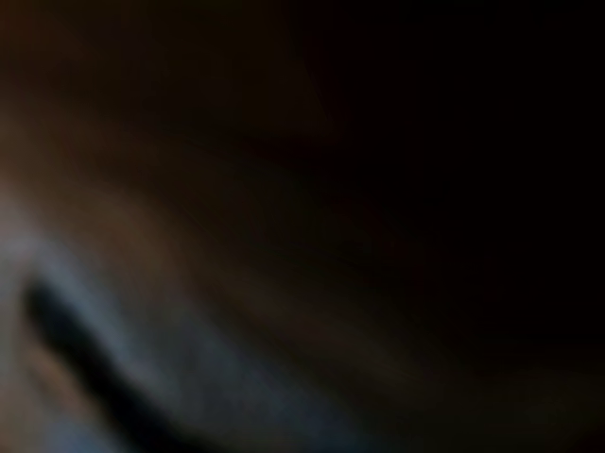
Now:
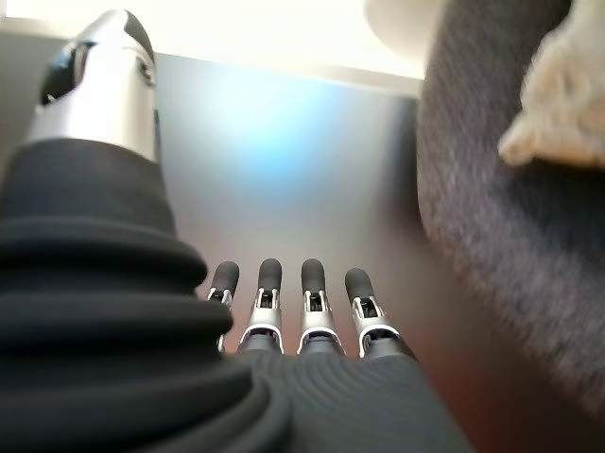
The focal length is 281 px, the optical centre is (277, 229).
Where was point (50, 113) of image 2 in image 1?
moved
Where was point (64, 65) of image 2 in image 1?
moved
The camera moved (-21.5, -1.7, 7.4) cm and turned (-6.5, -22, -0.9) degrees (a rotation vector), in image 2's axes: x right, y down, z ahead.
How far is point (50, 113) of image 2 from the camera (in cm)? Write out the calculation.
Match in image 1: it moved, so can't triangulate
Depth ≈ 6.0 cm
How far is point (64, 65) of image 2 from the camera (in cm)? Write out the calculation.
Match in image 1: it moved, so can't triangulate
Depth ≈ 6.3 cm
